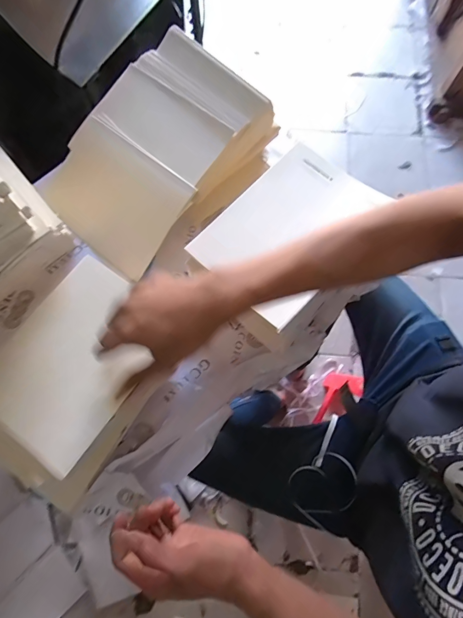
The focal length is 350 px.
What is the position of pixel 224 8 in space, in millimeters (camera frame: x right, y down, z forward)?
(-32, -1342, 1572)

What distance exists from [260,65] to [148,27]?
0.621m

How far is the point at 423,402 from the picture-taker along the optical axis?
1.619 feet

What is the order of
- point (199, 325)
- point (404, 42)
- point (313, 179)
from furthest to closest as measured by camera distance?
point (404, 42)
point (313, 179)
point (199, 325)

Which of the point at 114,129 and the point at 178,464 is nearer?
the point at 178,464

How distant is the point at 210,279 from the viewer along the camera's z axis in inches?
12.64

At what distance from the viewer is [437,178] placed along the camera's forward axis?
4.696 feet

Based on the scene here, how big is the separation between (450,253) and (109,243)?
463 mm

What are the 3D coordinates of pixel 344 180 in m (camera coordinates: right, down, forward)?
(0.147, -0.168, 0.458)

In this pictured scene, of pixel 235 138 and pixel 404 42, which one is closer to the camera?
pixel 235 138

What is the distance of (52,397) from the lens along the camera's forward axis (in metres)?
0.417

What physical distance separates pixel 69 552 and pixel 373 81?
2047 mm

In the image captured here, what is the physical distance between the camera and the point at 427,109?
144.7 cm

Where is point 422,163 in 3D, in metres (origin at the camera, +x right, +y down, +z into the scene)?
(0.783, -0.593, 1.436)

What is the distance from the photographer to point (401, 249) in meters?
0.327

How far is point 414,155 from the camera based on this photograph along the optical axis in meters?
1.437

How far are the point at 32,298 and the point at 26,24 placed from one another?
526mm

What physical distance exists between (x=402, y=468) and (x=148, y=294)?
35.2 centimetres

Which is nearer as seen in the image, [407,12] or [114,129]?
[114,129]

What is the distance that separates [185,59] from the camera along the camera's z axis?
0.546 meters

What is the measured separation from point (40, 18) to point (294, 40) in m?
1.348

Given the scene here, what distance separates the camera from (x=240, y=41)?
156.8 cm

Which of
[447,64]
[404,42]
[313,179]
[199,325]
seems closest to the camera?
[199,325]
